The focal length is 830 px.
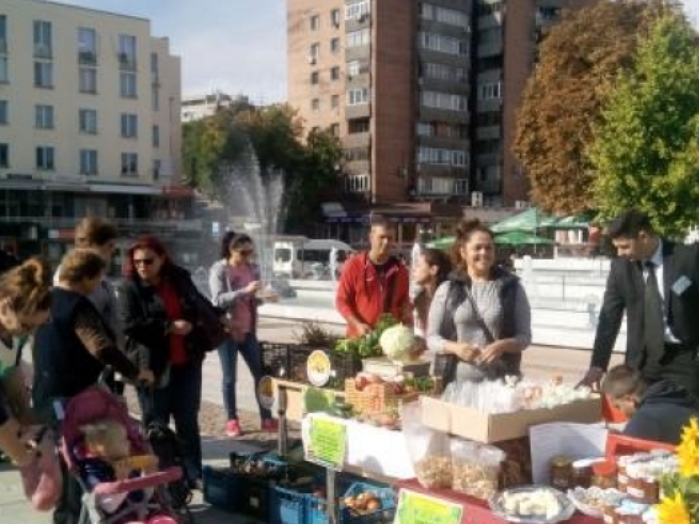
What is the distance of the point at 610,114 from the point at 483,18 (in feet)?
134

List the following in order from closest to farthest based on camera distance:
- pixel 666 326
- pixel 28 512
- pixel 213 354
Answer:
pixel 666 326 → pixel 28 512 → pixel 213 354

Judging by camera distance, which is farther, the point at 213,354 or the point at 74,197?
the point at 74,197

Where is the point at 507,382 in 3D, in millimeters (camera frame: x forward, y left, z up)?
(3778, -725, -555)

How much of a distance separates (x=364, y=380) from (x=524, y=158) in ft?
96.1

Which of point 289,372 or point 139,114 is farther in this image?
point 139,114

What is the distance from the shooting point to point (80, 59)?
55601mm

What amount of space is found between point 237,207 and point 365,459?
58.5 m

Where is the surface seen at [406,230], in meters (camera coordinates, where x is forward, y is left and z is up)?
(57.48, -3.98, 2.16)

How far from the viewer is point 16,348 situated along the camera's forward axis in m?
4.09

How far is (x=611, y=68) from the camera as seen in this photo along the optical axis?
30003mm

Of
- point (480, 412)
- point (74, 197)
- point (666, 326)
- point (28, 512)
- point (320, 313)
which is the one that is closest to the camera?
point (480, 412)

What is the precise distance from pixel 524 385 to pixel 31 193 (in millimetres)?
54126

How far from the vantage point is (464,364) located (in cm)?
473

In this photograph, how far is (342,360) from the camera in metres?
4.96

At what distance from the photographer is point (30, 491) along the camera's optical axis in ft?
13.5

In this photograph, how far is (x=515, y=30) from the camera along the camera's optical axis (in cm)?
6234

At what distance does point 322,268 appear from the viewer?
3669cm

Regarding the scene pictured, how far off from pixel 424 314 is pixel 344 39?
56237mm

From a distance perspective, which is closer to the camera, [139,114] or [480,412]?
[480,412]

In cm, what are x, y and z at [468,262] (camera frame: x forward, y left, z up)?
(493, -71, 0)

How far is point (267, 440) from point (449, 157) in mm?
56351

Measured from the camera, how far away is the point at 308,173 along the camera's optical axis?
185 feet
